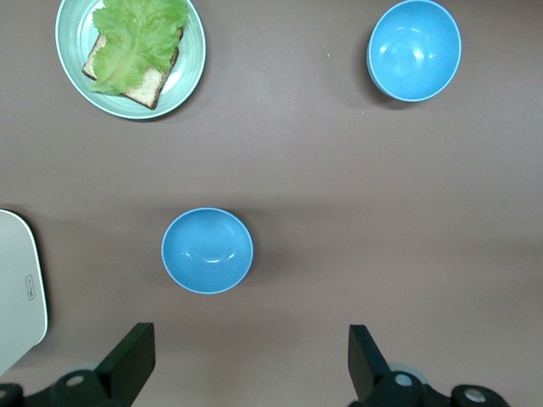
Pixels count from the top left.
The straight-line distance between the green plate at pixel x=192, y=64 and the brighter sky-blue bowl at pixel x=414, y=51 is 33.1 cm.
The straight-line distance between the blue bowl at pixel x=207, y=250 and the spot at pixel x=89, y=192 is 20.3 cm.
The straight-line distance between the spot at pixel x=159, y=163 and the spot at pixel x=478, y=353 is 67.5 cm.
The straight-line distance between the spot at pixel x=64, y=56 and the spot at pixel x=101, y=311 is 39.6 cm.
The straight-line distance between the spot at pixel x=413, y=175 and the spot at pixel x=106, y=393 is 53.3 cm.
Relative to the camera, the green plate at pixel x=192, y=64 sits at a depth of 47.1 cm.
